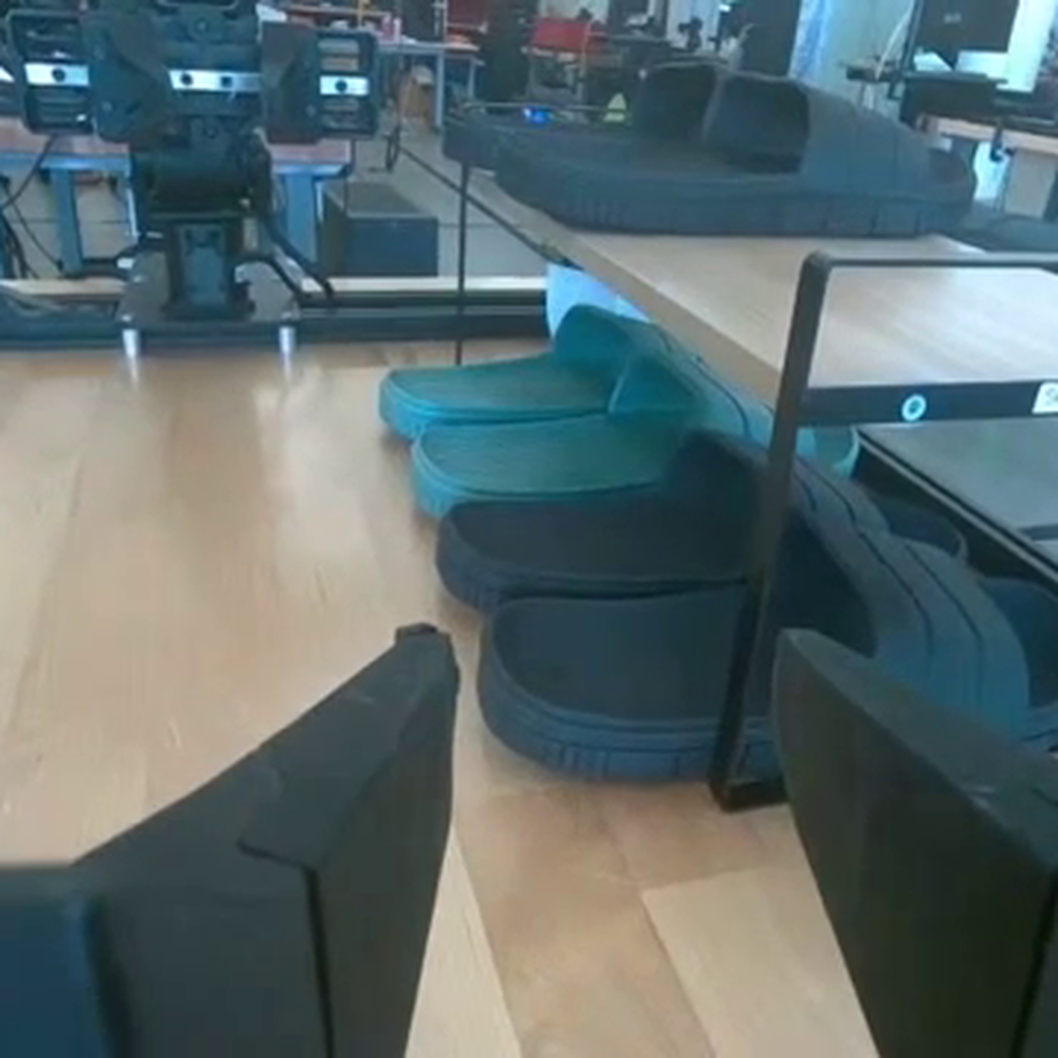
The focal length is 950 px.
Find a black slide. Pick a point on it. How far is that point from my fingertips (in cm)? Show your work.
Where the fingertips would meet: pixel (632, 691), depth ≈ 10.9 cm
Black slide: pixel (803, 166), depth ≈ 42.8 cm
Ahead = object depth − fingertip depth = 42.8 − 10.9 = 31.9 cm
Right of the fingertips ≈ 10.9 cm
Down from the fingertips ≈ -18.3 cm
Distance = √(ahead² + right² + down²) = √(31.9² + 10.9² + (-18.3)²) = 38.4 cm
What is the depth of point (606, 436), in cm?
51.7
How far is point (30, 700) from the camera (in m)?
0.346
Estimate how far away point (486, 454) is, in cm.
49.2
